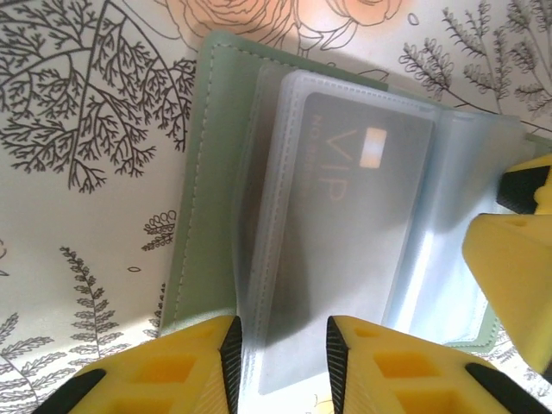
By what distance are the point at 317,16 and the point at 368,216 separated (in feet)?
0.20

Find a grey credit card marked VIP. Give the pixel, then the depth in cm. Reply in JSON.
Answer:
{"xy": [362, 208], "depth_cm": 10.6}

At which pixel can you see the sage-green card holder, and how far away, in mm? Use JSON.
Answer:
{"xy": [203, 172], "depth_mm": 94}

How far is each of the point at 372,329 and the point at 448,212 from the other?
0.07m

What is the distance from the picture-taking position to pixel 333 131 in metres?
0.09

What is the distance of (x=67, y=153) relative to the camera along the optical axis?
8.0 centimetres

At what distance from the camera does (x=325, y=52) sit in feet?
0.32

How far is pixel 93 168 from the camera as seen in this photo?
0.08 meters

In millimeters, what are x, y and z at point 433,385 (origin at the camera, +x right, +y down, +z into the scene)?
(27, 31, 57)

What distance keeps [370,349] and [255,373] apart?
1.84 inches

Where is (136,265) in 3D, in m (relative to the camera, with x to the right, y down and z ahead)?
(-0.040, 0.016, 0.095)

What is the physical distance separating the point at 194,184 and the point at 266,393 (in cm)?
7.1

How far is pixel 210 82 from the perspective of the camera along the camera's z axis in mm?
88

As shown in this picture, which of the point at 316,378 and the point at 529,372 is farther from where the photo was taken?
the point at 529,372

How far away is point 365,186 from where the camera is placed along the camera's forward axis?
4.08 inches

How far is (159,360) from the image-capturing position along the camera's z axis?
7.0 cm

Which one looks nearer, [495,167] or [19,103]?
[19,103]

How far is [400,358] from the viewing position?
7.0cm

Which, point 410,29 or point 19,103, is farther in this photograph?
point 410,29
